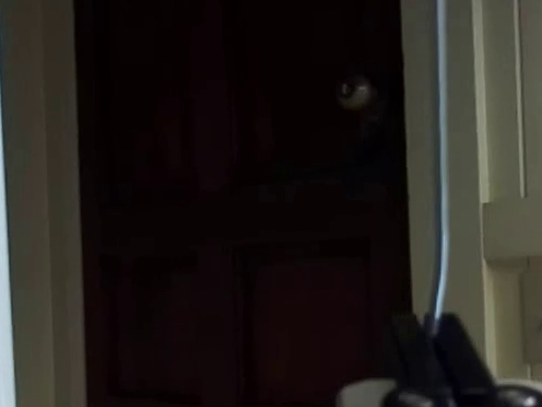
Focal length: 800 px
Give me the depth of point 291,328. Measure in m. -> It's about 1.346 m away.
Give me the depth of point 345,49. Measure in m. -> It's about 1.314 m away.
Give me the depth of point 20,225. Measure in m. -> It's about 1.844 m away.
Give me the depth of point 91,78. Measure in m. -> It's about 1.841 m away.
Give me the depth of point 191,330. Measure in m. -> It's about 1.527 m away.
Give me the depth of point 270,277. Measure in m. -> It's about 1.388 m away.
